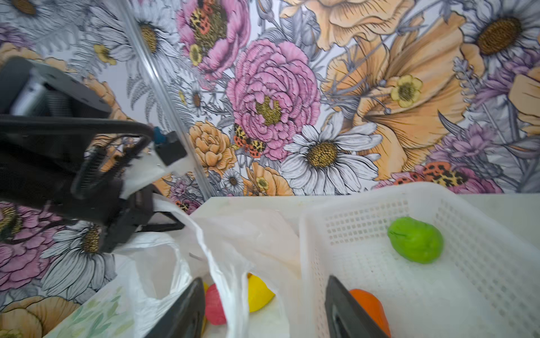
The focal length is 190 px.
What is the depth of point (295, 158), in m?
0.670
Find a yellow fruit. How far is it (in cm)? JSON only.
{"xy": [260, 292], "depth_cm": 36.3}
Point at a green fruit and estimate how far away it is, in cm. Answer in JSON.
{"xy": [414, 244], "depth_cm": 31.6}
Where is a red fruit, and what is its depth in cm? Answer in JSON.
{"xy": [214, 304], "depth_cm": 35.4}
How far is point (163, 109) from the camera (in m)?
0.851
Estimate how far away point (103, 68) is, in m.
0.688
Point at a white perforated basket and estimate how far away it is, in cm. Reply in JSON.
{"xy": [303, 249], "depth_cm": 32.5}
